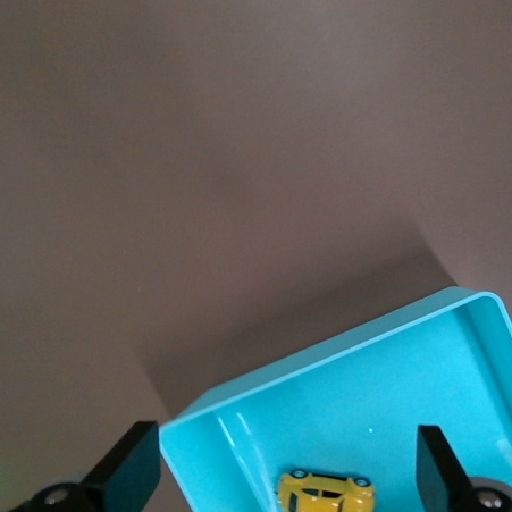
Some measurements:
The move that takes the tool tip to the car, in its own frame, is 19 mm to the right, 208 mm down and 267 mm forward.
